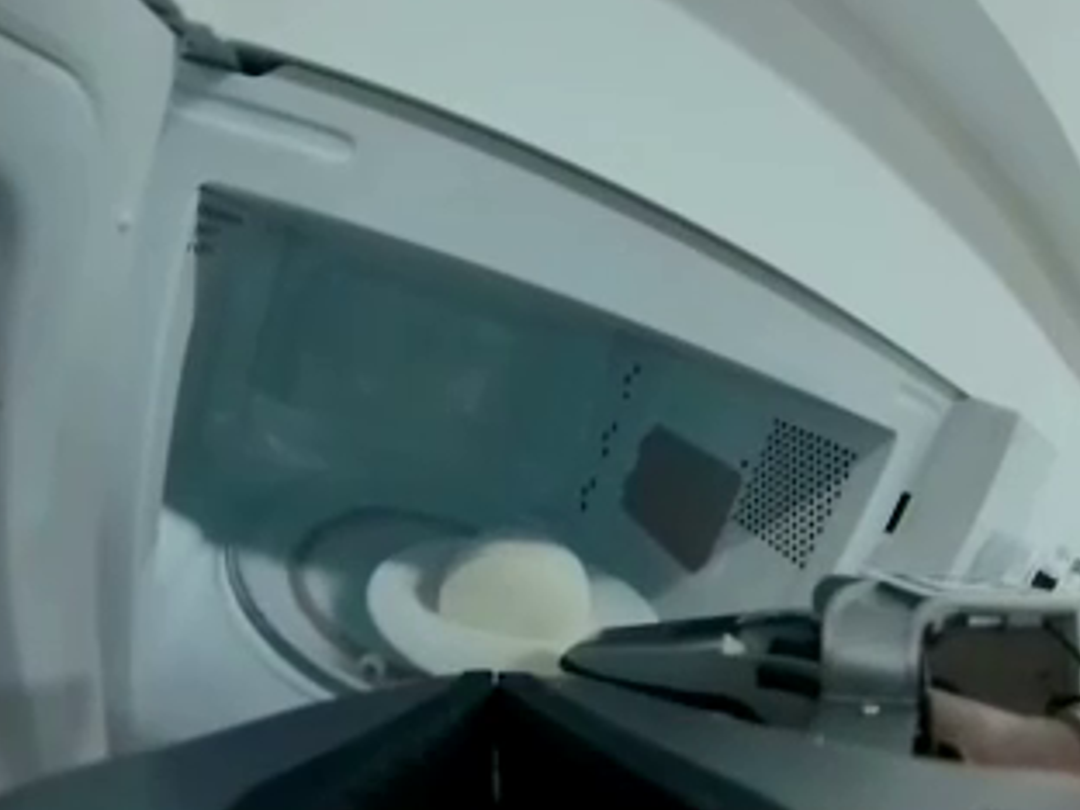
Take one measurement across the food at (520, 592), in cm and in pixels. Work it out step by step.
Physical span ≈ 5.2 cm
Opposite edges: (504, 638), (540, 540)
Apparent span = sqrt((540 - 504)^2 + (638 - 540)^2) = 104 px
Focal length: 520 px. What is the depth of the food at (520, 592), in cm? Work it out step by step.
Distance = focal length * physical span / apparent span = 520 * 5.2 / 104 = 26.0 cm
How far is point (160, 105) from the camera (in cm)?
8.6
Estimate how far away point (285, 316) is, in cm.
35.5
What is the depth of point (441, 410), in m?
0.413
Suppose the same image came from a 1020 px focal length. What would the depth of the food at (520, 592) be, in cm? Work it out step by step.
Distance = focal length * physical span / apparent span = 1020 * 5.2 / 104 = 51.0 cm
